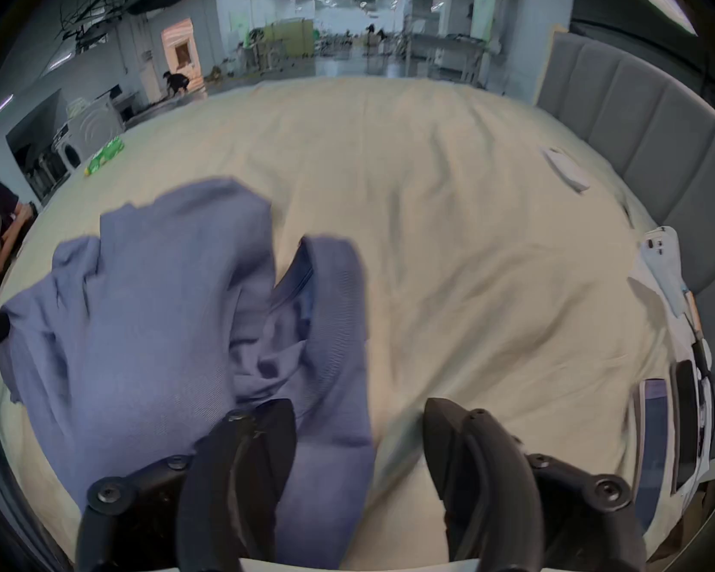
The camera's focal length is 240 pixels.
Which one's further back, the spot at pixel 323,377 or the spot at pixel 496,202? spot at pixel 496,202
Distance, the spot at pixel 548,253 to the spot at pixel 496,202 (m)? 0.070
Estimate the distance between the camera and the spot at pixel 548,253. Measure in m. 0.173
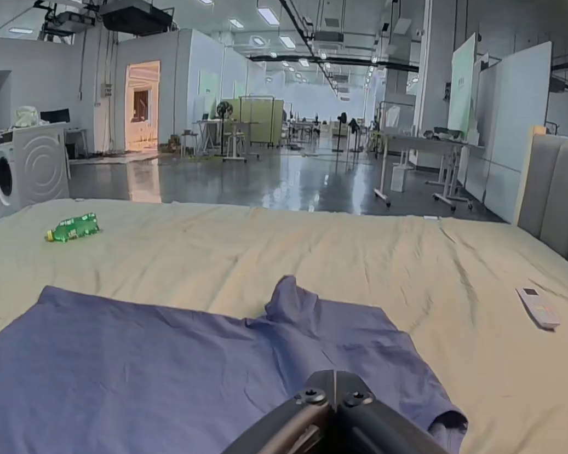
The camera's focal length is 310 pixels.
Which one's further back, the spot at pixel 92,79 or the spot at pixel 553,322? spot at pixel 92,79
Distance, the spot at pixel 200,76 to the spot at pixel 92,79 (m)? 2.656
Estimate the distance between the camera and the spot at pixel 222,7. Measure in m. 6.273
